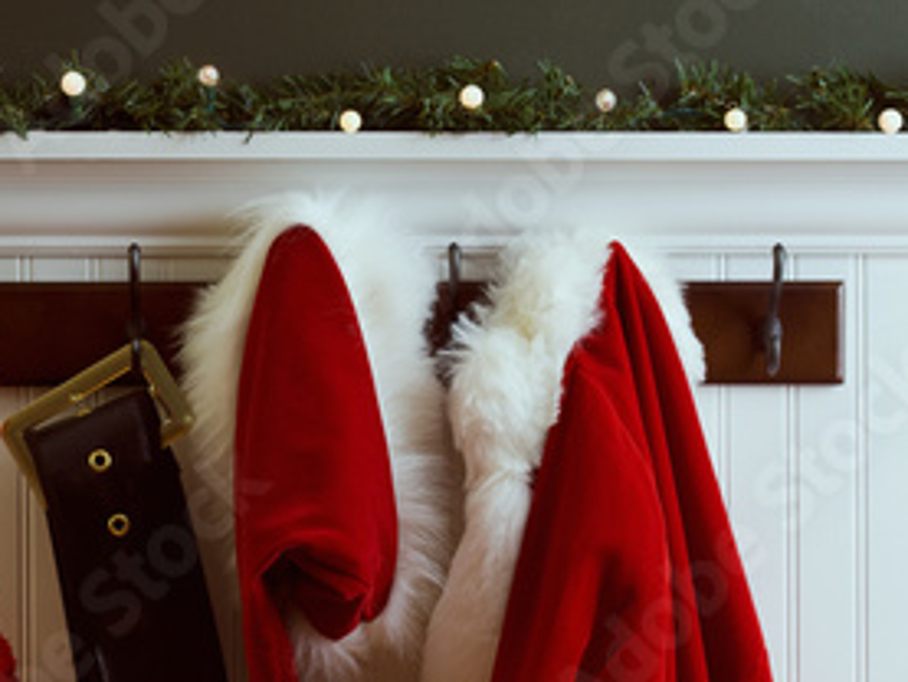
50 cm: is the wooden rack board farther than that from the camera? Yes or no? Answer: yes
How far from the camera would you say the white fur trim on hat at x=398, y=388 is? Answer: around 109.2 cm
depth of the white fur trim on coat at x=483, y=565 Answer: around 105.3 cm
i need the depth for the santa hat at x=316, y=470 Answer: around 102.8 cm
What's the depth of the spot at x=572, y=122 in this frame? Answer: around 114.9 cm
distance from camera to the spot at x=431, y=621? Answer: around 108.7 cm
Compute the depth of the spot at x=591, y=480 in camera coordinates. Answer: around 102.4 cm
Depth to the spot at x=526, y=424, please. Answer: around 105.0 cm
